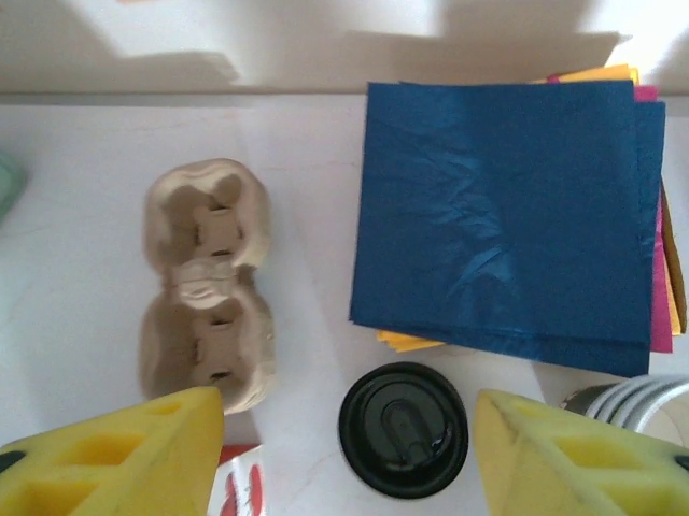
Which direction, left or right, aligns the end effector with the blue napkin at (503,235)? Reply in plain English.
That's right.
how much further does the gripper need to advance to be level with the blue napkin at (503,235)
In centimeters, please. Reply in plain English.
Approximately 21.2 cm.
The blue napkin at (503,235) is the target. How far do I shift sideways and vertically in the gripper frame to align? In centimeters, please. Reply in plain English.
Move 11.3 cm right and 5.1 cm down.
